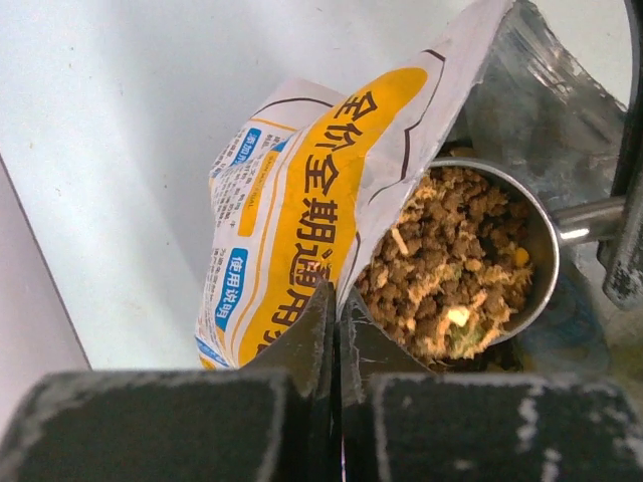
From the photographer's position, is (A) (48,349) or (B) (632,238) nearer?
(B) (632,238)

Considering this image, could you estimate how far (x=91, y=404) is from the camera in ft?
0.111

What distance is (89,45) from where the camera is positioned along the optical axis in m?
0.470

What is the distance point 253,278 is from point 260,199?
3.1 centimetres

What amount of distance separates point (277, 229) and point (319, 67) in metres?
0.298

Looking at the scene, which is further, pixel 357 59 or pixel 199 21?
pixel 199 21

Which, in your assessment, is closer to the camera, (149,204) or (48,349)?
(149,204)

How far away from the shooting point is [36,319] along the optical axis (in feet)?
1.622

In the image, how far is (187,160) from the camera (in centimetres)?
44.3

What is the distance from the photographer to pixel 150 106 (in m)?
0.453

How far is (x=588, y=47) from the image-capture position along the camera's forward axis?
1.135 feet

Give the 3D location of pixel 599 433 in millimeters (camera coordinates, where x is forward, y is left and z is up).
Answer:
(30, -20, -14)

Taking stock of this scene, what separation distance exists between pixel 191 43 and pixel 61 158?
0.190m

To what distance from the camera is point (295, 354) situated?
86 mm

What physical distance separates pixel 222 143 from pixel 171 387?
0.421 metres

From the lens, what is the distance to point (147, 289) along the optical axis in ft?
1.500

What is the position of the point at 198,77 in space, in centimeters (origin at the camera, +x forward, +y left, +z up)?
(43.8, 12.2, 16.3)

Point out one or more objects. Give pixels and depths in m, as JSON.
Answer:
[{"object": "scoop", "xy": [572, 222], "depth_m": 0.144}, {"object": "bag", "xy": [303, 191], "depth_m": 0.151}]
